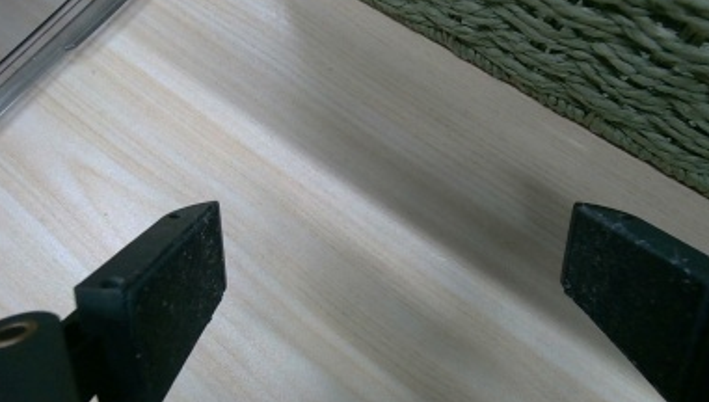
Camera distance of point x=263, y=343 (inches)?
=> 5.1 inches
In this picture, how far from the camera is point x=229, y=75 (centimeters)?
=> 15.0 centimeters
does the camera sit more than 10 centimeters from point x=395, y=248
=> yes
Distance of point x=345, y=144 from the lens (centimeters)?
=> 14.1 centimeters
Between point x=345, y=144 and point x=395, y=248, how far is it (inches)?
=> 1.6 inches
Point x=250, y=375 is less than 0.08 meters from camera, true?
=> no
